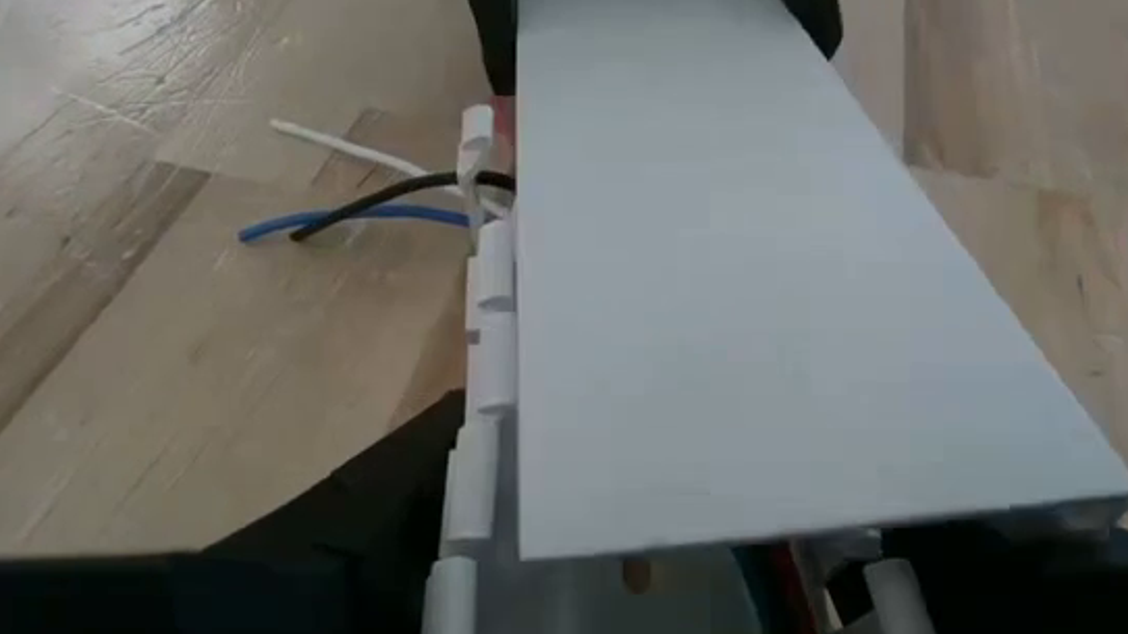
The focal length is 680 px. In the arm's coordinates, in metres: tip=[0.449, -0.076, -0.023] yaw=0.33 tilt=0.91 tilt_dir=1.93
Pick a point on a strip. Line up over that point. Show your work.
Strip: pixel (746, 242)
Where the gripper would land: (644, 426)
Gap right in the image ≈ 0.010 m
Gap up in the image ≈ 0.005 m
Image right, in the arm's axes = (cos(yaw), sin(yaw)) = (cos(0.33), sin(0.33)) = (0.946, 0.324)
Image up, in the arm's axes = (-sin(yaw), cos(yaw)) = (-0.324, 0.946)
Move = gap right × image right + gap up × image up = 0.010 × (0.946, 0.324) + 0.005 × (-0.324, 0.946) = (0.008, 0.008) m
Goal = tip + move = (0.449, -0.076) + (0.008, 0.008) = (0.457, -0.068) m
Length of the move = √(0.008² + 0.008²) = 0.011 m
Lined up to begin with (within 0.02 m)? 0.011 < 0.02, so yes
